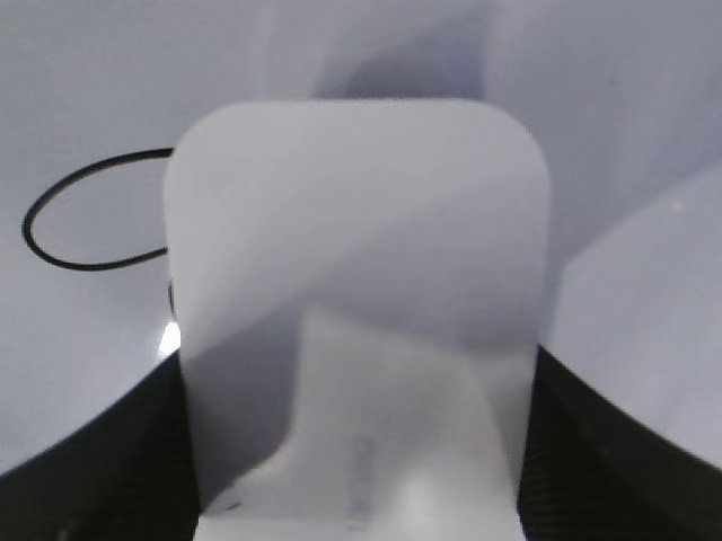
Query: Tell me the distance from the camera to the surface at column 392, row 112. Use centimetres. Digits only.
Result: 9
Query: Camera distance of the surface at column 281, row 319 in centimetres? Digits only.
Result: 9
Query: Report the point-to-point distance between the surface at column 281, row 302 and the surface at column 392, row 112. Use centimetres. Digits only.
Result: 4
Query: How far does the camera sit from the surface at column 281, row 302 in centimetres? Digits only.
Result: 9
